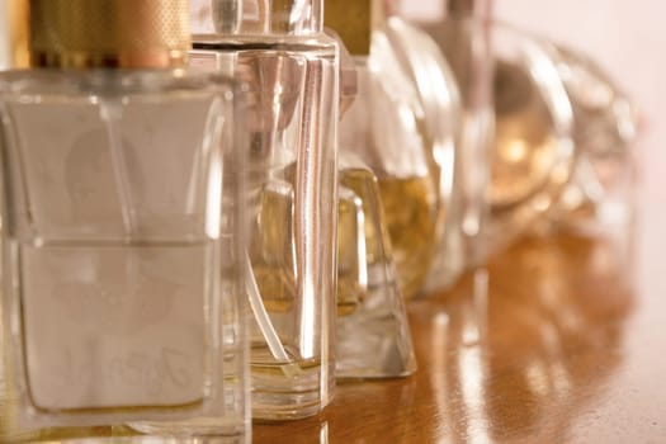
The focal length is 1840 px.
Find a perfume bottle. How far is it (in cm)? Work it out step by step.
Position in the image: (439, 140)
Edges: (396, 3), (454, 282)
Size in pixels = sqrt((454 - 396)^2 + (282 - 3)^2) = 285 px
True size ≈ 7.2 cm
Depth = focal length * true size / size in pixels = 1840 * 7.2 / 285 = 46.5 cm
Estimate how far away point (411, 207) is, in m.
0.437
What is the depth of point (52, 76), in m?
0.329
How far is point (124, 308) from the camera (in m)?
0.331
